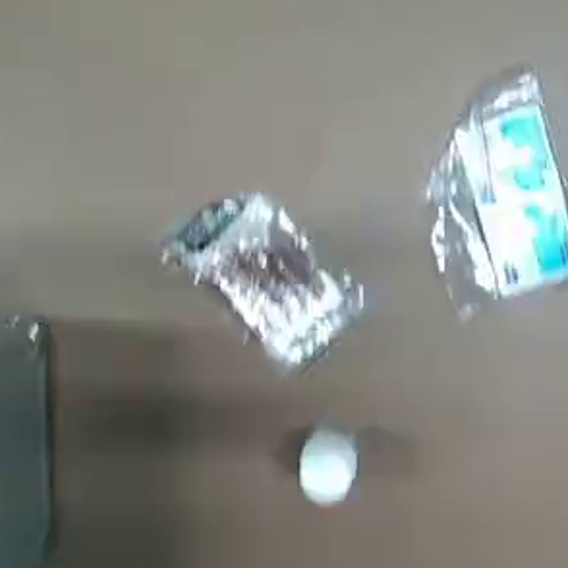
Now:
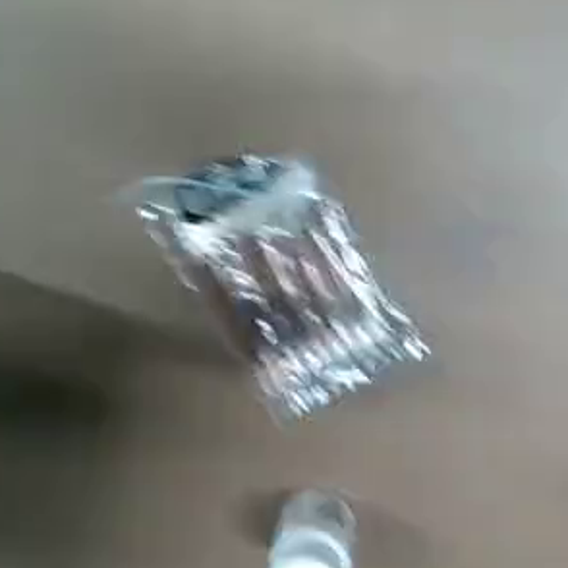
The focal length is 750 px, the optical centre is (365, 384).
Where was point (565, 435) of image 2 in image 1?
[488, 337]
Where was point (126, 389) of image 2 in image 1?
[177, 382]
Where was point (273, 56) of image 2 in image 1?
[224, 133]
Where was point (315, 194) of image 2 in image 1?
[272, 210]
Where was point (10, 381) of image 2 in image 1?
[97, 397]
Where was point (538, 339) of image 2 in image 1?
[448, 272]
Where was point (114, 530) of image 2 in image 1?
[190, 492]
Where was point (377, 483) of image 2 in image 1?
[368, 407]
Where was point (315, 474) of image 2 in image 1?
[322, 411]
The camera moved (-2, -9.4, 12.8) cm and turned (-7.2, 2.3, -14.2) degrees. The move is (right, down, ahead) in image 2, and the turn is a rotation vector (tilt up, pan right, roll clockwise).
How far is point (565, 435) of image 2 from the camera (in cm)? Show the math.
Match in image 1: (488, 337)
Lens distortion: small
With the camera's turn undone = (488, 337) rotated by (7.2, -2.3, 14.2) degrees = (478, 271)
Disparity in y = 271 − 435 = -164 px
Pixels from centre = 271 − 384 = -113 px
Depth = (focal length × move down − pixels from centre × move ahead) / disparity = (750 × (-9.4) − (-113) × 12.8) / (-164) = (-7050 − (-1446.4)) / (-164) = -5603.6 / (-164) = 34.2 cm
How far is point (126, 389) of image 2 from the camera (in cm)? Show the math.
Match in image 1: (177, 382)
Lens distortion: small
With the camera's turn undone = (177, 382) rotated by (7.2, -2.3, 14.2) degrees = (161, 236)
Disparity in y = 236 − 389 = -153 px
Pixels from centre = 236 − 384 = -148 px
Depth = (focal length × move down − pixels from centre × move ahead) / disparity = (750 × (-9.4) − (-148) × 12.8) / (-153) = (-7050 − (-1894.4)) / (-153) = -5155.6 / (-153) = 33.7 cm
